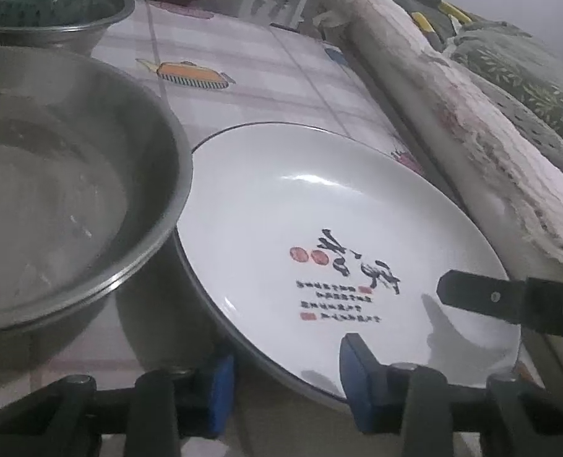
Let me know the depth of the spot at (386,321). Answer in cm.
The depth is 20.3 cm.
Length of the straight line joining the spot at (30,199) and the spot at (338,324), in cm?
approx 15.2 cm
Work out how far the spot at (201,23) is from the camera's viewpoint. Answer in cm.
It's about 44.9 cm away.
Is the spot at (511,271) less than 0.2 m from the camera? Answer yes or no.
no
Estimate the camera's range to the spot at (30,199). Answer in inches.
The spot at (30,199) sits about 7.6 in away.
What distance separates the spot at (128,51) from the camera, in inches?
The depth is 13.6 in.
